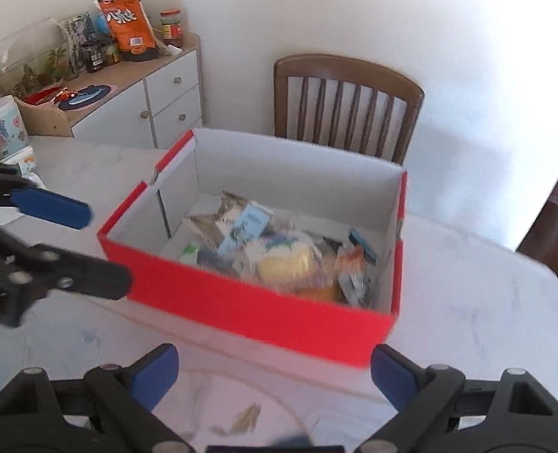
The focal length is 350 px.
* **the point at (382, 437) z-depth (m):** 0.056
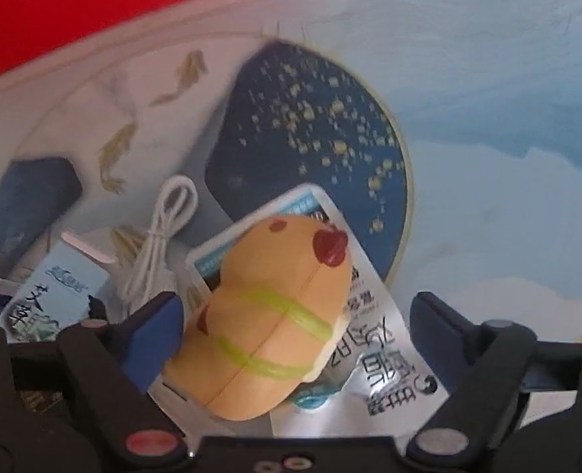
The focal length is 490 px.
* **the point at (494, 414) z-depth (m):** 0.065
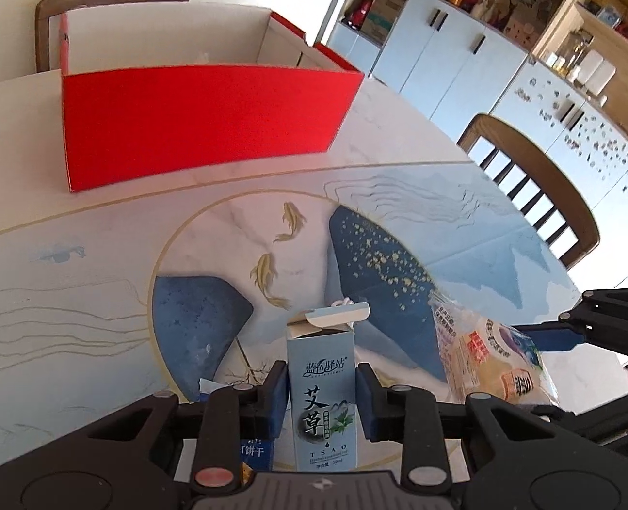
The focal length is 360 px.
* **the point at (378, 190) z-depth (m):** 0.398
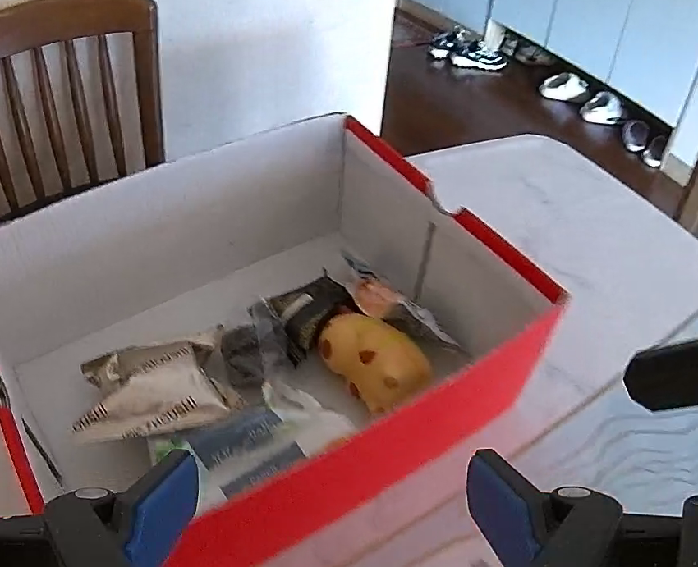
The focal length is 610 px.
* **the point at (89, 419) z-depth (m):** 0.307
